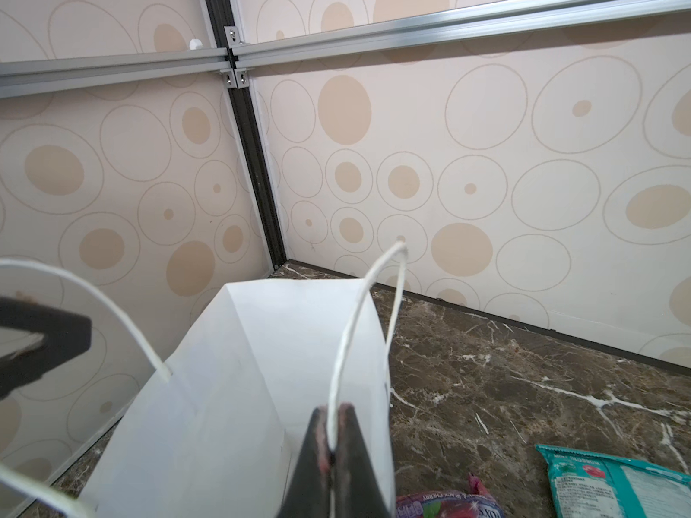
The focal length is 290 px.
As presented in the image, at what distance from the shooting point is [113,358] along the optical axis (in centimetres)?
46.2

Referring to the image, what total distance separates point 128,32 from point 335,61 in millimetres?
303

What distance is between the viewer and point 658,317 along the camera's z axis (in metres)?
0.453

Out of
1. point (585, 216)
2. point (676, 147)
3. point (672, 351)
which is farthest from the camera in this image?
point (672, 351)

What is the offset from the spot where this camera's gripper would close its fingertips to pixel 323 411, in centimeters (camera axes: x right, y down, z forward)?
(-0.2, -0.6, -0.6)

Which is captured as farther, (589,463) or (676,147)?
(676,147)

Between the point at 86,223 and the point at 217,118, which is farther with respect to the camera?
the point at 217,118

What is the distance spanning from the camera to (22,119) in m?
0.322

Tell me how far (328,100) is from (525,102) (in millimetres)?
302

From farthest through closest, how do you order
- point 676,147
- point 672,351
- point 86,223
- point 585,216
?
point 672,351 → point 585,216 → point 86,223 → point 676,147

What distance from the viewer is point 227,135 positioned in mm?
578

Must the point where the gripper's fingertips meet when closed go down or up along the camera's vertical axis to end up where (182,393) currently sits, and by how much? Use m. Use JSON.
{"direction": "down", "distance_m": 0.034}

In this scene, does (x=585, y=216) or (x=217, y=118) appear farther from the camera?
(x=217, y=118)

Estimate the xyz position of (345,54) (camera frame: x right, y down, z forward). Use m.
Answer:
(0.000, -0.285, 0.429)

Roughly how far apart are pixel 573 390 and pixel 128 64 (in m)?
0.748

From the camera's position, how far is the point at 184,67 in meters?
0.446

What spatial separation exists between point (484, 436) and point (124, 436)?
39.7 centimetres

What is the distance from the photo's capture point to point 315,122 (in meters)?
0.543

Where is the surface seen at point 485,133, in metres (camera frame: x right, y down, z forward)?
(0.205, -0.173, 0.432)

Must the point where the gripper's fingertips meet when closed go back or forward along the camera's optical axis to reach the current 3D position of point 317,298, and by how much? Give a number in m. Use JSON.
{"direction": "forward", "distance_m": 0.134}

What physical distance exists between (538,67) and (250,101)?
0.483 m

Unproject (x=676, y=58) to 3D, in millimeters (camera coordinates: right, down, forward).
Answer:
(347, -198, 318)

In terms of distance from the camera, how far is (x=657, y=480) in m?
0.310

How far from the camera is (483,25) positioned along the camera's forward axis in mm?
345

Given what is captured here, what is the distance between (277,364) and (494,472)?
0.291 m

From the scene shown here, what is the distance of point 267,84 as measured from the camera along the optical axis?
0.545 meters

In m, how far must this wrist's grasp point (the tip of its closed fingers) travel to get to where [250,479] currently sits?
0.220
